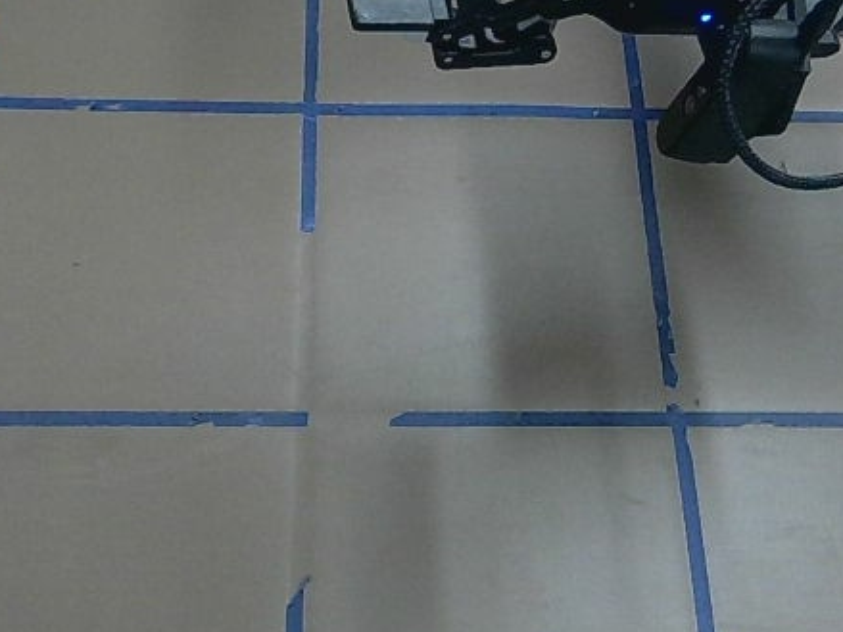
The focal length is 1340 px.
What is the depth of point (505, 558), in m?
0.81
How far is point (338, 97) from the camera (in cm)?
97.7
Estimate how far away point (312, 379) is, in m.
0.86
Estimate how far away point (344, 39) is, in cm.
99.8
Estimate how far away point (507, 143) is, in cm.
96.0
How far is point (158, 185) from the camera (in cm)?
93.5
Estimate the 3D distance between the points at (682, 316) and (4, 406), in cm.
44.5
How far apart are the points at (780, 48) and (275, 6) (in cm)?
54.5
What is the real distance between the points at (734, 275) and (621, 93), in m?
0.17
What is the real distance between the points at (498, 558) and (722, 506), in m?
0.15
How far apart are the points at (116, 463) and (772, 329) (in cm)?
43.9
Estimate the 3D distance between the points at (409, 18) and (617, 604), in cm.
39.9
